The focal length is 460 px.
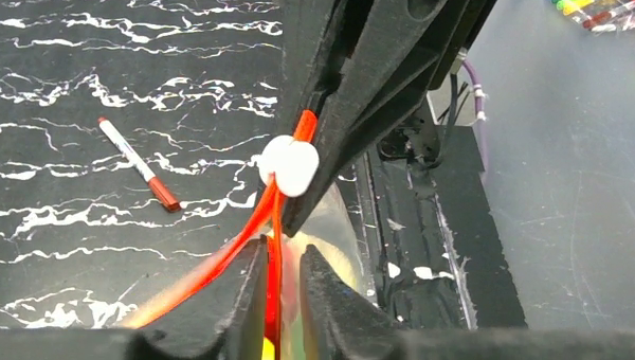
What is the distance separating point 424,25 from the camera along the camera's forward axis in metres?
0.122

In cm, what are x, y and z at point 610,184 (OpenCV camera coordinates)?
(32.5, 0.6, 52.7)

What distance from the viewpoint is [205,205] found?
444 mm

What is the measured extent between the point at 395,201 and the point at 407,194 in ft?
0.059

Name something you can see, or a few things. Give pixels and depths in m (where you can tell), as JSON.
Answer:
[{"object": "red-orange zipper", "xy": [273, 290]}, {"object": "small red-and-white pen-like stick", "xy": [139, 165], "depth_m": 0.455}, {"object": "white slider", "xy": [290, 165], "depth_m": 0.133}]

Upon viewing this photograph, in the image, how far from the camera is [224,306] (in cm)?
9.0

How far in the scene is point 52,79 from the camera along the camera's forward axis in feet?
1.678

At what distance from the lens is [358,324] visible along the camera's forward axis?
8.3cm

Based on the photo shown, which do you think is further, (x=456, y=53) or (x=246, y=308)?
(x=456, y=53)

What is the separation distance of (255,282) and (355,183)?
0.377 metres

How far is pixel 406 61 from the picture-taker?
0.141m

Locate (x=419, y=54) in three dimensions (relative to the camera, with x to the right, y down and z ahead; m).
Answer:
(0.031, -0.038, 0.144)

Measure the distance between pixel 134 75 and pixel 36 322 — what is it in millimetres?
295

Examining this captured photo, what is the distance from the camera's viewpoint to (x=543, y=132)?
0.557 m

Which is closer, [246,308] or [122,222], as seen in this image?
[246,308]

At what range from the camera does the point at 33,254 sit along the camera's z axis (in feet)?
1.291

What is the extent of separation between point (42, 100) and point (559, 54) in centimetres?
65.6

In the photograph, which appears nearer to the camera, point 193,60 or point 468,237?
point 468,237
